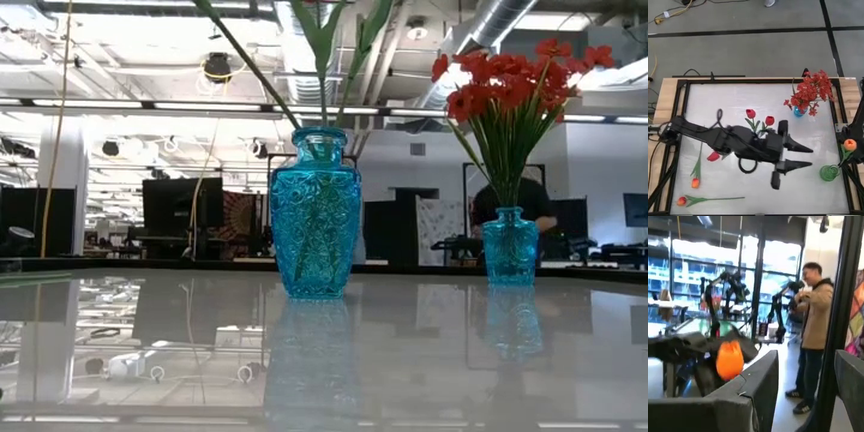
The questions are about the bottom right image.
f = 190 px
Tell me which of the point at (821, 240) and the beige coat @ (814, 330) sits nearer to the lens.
the beige coat @ (814, 330)
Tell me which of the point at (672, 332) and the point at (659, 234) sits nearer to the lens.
the point at (672, 332)
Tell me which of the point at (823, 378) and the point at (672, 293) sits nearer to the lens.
the point at (823, 378)
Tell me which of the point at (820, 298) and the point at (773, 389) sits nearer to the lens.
the point at (773, 389)
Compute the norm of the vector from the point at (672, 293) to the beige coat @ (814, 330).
3.45 meters
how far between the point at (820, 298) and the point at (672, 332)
1.42 meters
